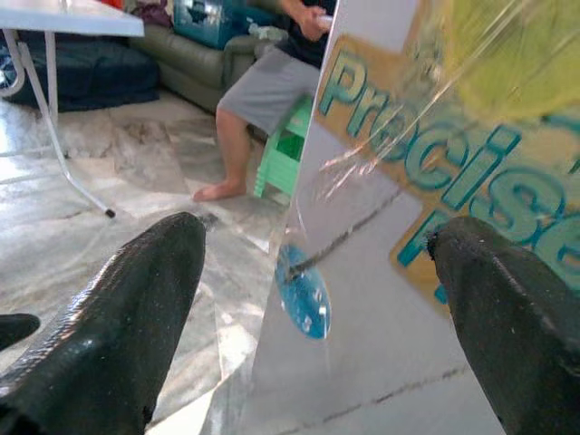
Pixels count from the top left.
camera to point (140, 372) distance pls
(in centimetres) About 6.6 cm.
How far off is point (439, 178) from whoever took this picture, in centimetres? About 16.6 cm.
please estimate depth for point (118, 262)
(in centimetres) About 7.2 cm.
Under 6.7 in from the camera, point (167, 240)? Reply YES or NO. YES.
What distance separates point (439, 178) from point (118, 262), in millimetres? About 141 mm.
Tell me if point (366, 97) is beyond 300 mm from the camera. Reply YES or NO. NO.
